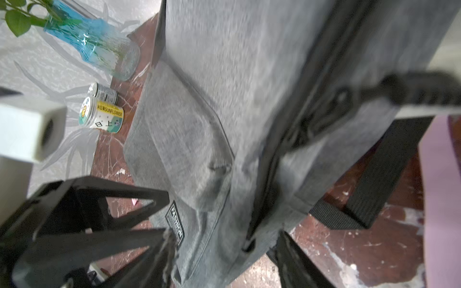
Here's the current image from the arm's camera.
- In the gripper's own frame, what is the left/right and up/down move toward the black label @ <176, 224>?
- Left: 2.4 in, down: 3.4 in.
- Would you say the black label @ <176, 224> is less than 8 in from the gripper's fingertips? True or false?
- True.
